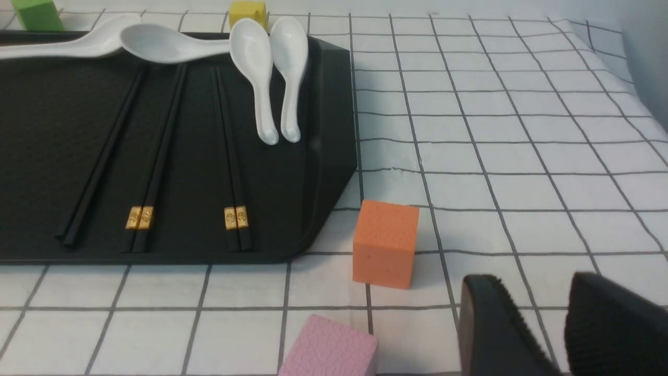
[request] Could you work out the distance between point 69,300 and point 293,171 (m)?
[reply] Somewhere around 0.155 meters.
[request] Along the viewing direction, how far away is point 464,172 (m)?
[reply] It's roughly 0.336 meters from the lens.
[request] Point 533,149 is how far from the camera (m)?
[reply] I'd say 0.356 meters.
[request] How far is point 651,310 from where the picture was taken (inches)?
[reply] Somewhere near 3.7 inches.
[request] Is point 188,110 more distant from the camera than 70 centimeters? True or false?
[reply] false
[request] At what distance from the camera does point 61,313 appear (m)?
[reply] It's about 0.252 meters away.
